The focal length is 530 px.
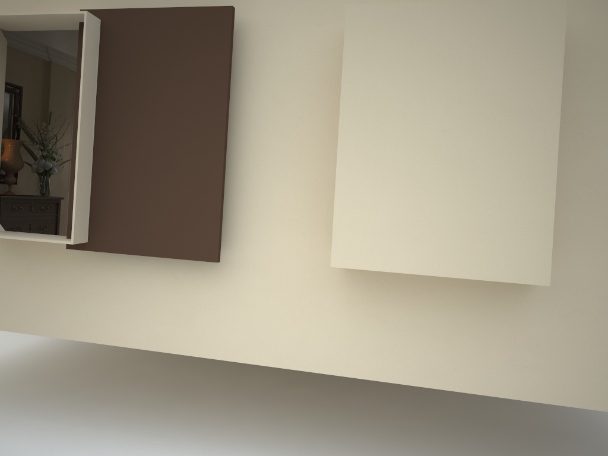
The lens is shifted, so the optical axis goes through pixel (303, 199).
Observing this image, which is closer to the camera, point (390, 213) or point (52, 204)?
point (390, 213)

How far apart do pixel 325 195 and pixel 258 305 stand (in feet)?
2.49

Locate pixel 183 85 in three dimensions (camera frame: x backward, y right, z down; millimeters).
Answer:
(-3069, -705, -666)

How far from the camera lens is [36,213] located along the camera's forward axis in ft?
16.5

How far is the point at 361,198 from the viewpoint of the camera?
2.68m

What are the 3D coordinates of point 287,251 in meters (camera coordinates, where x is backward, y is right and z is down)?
(-3.05, -0.09, 0.30)

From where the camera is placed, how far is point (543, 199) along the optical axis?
2.49 meters

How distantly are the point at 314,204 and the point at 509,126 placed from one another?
3.65 feet

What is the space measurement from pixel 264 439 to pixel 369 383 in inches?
60.9

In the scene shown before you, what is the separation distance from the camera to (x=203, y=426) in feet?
12.6

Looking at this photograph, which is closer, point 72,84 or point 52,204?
point 52,204

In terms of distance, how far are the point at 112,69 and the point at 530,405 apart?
436 cm

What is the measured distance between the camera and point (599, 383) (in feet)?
8.80

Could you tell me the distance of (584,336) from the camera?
270 cm

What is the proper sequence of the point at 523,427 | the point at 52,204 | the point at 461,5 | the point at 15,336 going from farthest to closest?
the point at 15,336 > the point at 52,204 > the point at 523,427 > the point at 461,5

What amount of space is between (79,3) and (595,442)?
190 inches

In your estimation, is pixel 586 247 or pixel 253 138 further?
pixel 253 138

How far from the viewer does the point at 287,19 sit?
121 inches

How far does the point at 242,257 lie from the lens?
3112 millimetres

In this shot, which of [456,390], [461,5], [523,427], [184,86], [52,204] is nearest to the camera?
[461,5]

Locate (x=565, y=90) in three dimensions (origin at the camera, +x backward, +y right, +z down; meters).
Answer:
(-2.73, 1.36, -0.57)

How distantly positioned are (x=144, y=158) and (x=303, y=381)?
2813 mm

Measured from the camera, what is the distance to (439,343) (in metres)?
2.86
